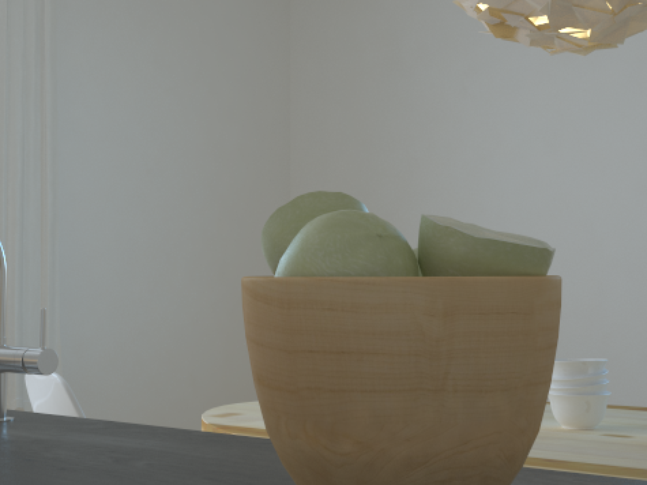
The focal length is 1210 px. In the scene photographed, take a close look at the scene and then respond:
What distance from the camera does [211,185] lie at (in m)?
5.10

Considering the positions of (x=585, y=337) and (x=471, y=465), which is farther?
(x=585, y=337)

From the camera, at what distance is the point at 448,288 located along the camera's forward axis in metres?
0.68

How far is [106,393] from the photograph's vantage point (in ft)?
15.3

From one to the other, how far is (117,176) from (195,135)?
467 mm

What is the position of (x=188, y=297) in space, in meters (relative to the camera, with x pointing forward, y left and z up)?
(4.99, 0.55, -0.22)

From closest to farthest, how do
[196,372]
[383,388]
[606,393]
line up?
[383,388], [606,393], [196,372]

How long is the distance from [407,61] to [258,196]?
892 mm

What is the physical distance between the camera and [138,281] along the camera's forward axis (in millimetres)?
4775

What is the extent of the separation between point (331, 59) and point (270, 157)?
0.52 metres

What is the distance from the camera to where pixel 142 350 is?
4789 mm

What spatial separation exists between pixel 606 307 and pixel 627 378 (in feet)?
0.87

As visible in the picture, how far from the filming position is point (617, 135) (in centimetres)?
451

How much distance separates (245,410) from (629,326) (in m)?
1.81

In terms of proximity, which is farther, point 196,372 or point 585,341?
point 196,372

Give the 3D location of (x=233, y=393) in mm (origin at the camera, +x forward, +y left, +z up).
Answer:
(5194, 381, -632)

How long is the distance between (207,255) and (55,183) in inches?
35.5

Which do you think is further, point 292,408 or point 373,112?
point 373,112

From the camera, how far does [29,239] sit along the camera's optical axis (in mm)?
4278

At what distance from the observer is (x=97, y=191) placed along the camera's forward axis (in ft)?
15.1

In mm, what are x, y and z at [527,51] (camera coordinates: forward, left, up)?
(4742, -813, 760)

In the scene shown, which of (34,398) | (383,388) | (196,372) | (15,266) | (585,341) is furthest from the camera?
(196,372)

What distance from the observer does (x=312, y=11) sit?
544cm
